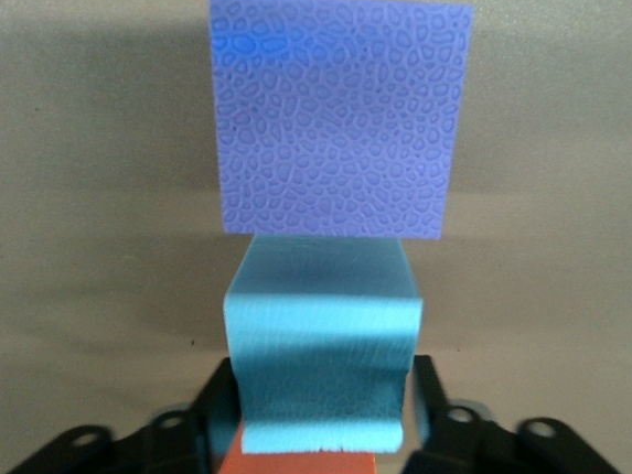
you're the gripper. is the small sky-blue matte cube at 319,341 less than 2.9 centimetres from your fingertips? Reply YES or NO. NO
